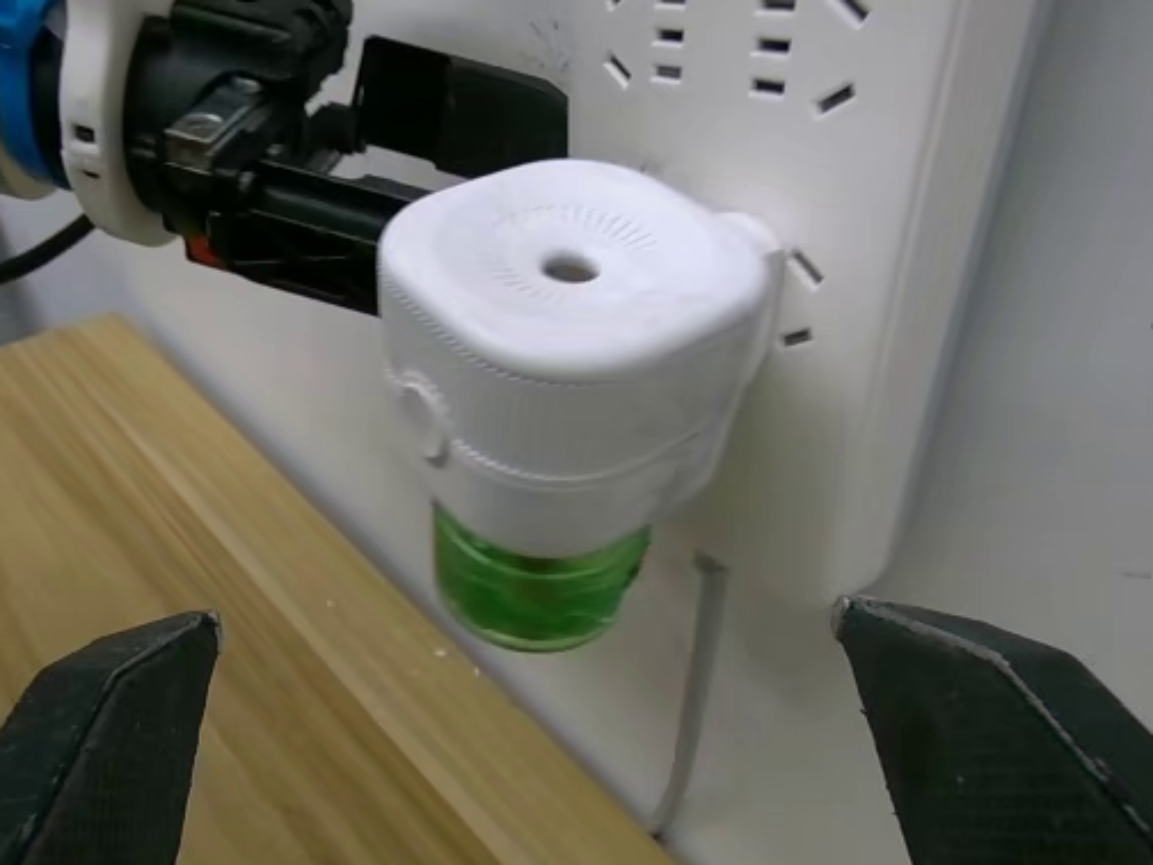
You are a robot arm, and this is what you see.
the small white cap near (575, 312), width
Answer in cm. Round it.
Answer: 6 centimetres
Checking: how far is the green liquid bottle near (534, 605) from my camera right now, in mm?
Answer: 164 millimetres
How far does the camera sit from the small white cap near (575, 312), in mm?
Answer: 123 millimetres
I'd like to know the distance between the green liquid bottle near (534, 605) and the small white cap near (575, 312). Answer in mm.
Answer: 59 millimetres
